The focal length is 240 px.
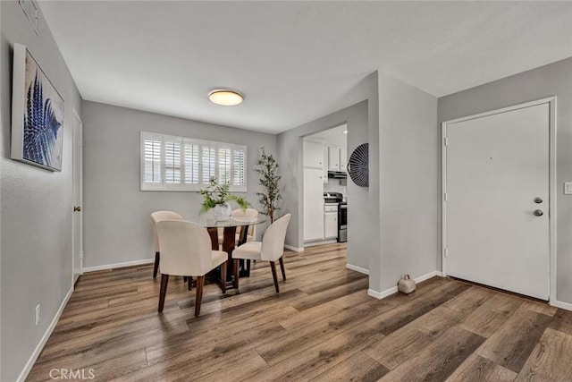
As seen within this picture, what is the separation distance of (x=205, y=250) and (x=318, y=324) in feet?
3.95

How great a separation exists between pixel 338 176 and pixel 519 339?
4415mm

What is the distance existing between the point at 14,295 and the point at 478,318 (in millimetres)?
3385

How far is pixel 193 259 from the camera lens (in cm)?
221

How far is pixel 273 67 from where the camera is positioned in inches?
99.5

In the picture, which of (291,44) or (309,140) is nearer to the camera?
(291,44)

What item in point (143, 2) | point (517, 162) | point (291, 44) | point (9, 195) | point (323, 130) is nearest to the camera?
point (9, 195)

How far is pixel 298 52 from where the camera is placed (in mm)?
2258

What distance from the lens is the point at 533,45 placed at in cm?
213

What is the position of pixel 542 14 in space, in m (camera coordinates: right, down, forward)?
(1.90, -1.31, 1.79)

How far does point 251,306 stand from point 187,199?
248cm

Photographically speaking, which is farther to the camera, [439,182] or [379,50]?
[439,182]

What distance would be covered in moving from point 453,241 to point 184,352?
3289 millimetres

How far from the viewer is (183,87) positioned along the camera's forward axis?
2965 mm

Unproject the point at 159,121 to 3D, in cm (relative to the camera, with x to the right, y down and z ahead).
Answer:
(-209, -115, 398)

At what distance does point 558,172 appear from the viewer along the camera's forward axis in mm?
2361

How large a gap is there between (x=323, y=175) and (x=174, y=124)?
3081mm

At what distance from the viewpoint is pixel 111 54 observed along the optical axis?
2.28m

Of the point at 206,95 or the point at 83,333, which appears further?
the point at 206,95

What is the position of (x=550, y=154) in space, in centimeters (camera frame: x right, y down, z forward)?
(264, -36, 239)

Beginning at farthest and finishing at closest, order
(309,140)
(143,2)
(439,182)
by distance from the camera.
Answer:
(309,140) → (439,182) → (143,2)

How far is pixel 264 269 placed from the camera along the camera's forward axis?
359 cm

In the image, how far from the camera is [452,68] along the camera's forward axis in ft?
8.34
